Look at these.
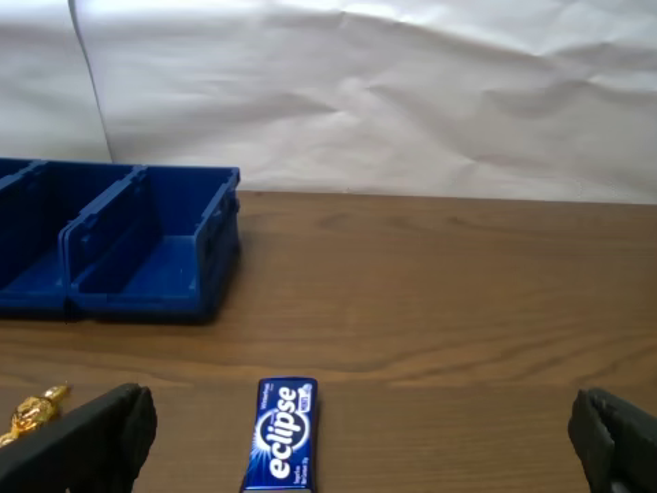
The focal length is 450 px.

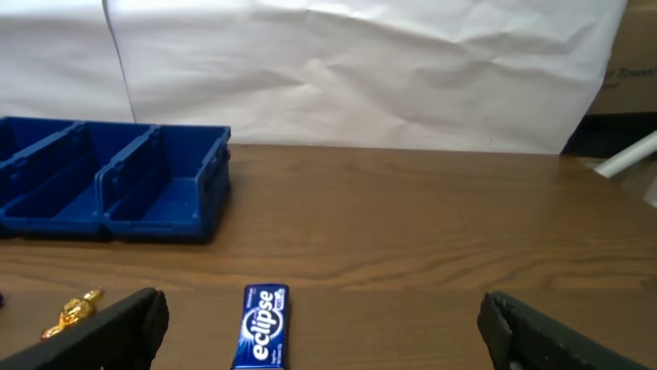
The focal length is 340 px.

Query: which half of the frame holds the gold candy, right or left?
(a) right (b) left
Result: b
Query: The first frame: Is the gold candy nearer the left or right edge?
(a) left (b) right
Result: a
